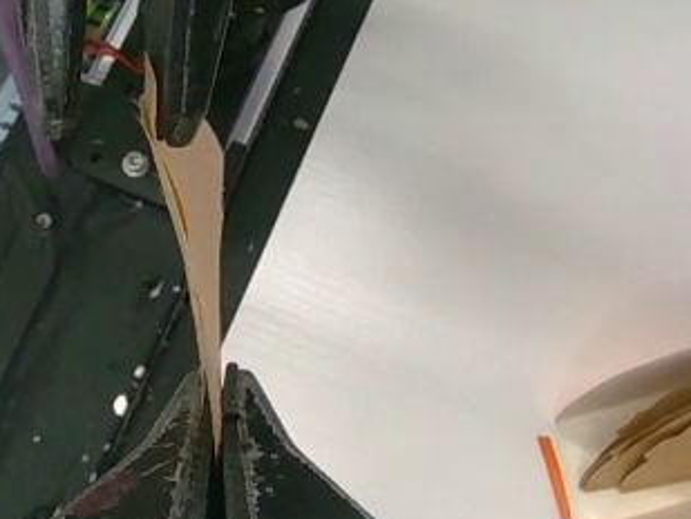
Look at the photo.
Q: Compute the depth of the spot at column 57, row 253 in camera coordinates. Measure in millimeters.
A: approximately 422 mm
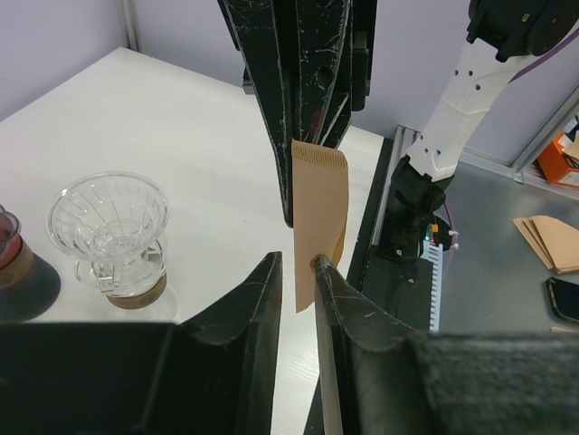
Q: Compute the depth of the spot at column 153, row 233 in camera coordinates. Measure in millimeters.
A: approximately 337 mm
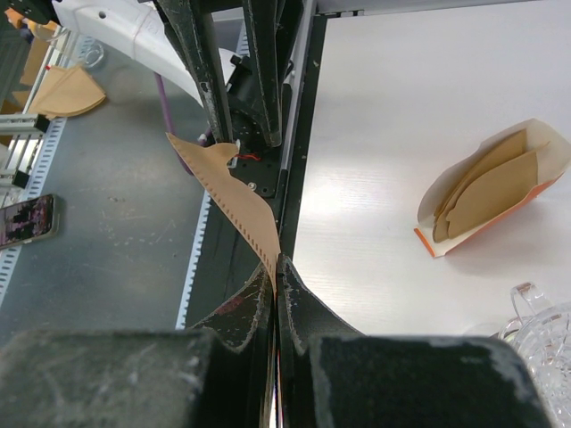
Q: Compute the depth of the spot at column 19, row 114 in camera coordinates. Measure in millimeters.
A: approximately 692 mm
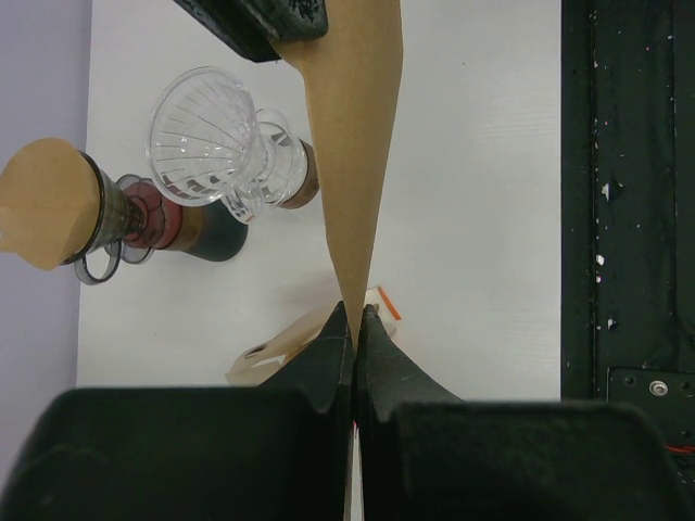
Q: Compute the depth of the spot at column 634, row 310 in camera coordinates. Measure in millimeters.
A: approximately 377 mm
